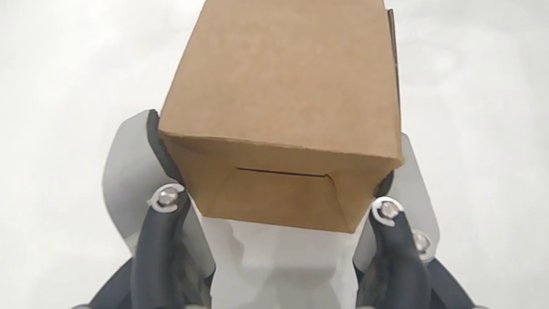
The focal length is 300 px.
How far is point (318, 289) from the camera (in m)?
0.142
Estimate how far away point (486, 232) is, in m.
0.158
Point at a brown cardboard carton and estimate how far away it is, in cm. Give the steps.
Pixel: (279, 120)
Opposite edges: (167, 96), (399, 115)
Size in the image = √((399 − 167)² + (115 − 96)²) = 233 px
True size ≈ 7.9 cm
Depth = focal length × true size ÷ size in the image = 300 × 7.9 ÷ 233 = 10.2 cm
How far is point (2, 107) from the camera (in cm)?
20.2
